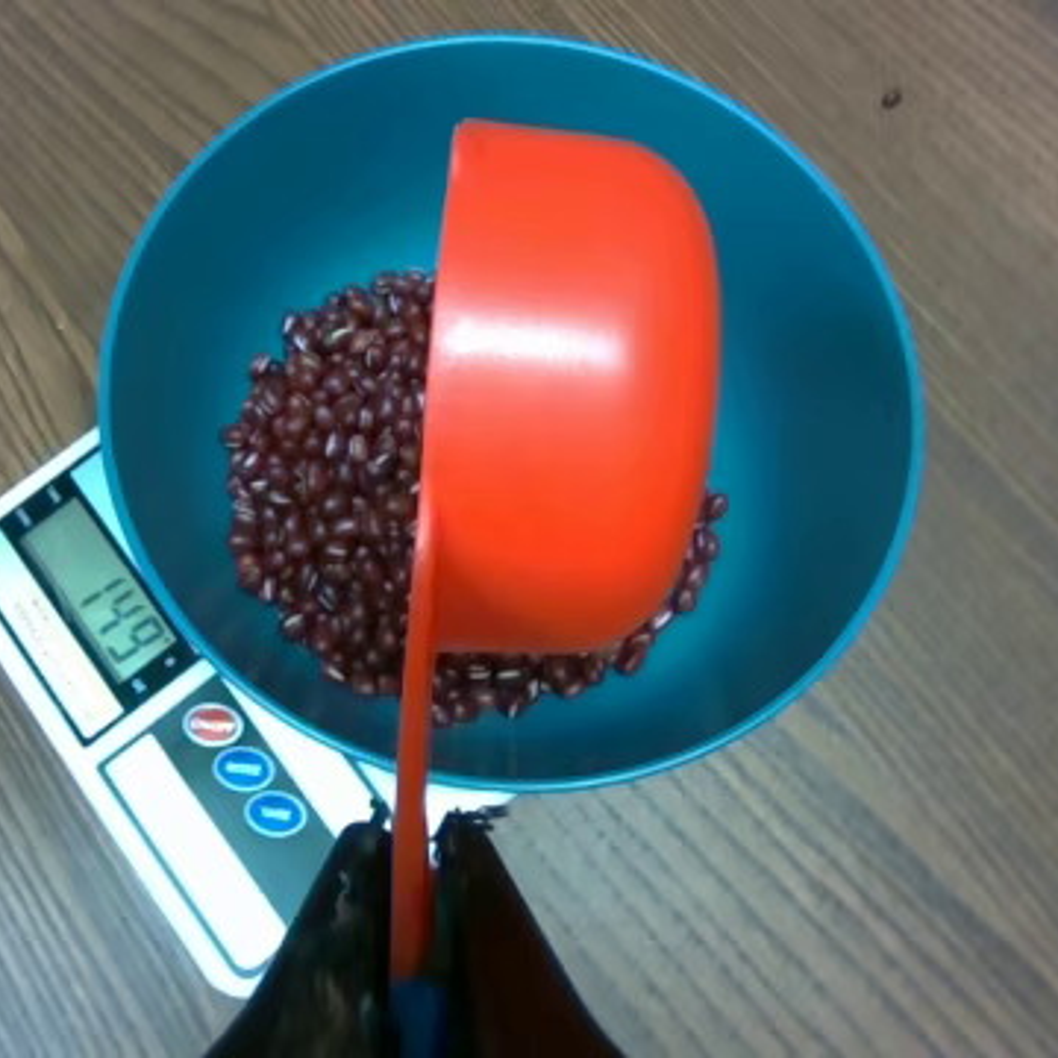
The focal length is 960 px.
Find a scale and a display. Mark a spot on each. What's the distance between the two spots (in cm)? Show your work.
Scale: pixel (221, 794), depth ≈ 25.0 cm
Display: pixel (72, 548), depth ≈ 26.7 cm
Difference across the image ≈ 7.9 cm
Depth difference = 26.7 − 25.0 = 1.7 cm
Total distance = √(difference across the image² + depth difference²) = √(7.9² + 1.7²) = 8.1 cm
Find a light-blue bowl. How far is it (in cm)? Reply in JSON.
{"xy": [301, 210], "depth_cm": 23.6}
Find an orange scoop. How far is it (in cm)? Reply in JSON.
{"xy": [574, 357], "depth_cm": 10.1}
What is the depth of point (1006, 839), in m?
0.272
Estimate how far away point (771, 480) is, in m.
0.235
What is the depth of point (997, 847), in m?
0.271
